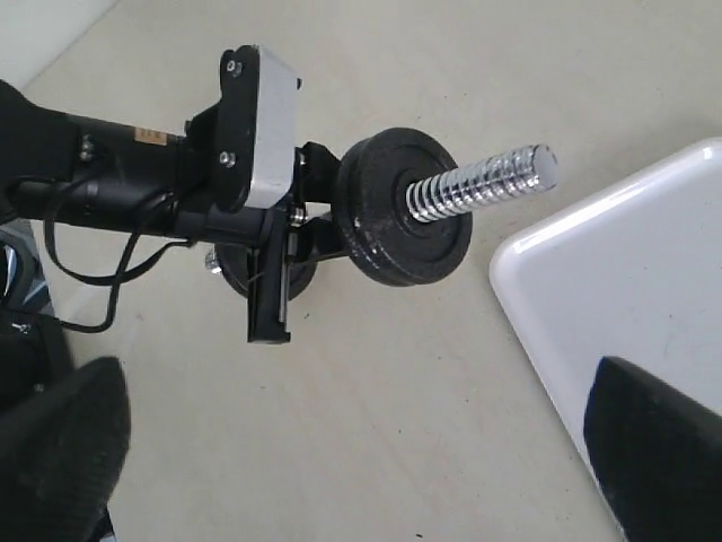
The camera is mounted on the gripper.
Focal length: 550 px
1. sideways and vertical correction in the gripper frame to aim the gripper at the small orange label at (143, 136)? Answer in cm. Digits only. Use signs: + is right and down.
(-10.4, -2.6)
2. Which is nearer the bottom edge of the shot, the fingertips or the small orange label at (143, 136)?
the fingertips
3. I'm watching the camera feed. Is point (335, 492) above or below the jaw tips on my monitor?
below
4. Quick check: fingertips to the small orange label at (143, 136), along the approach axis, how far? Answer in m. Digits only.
0.179
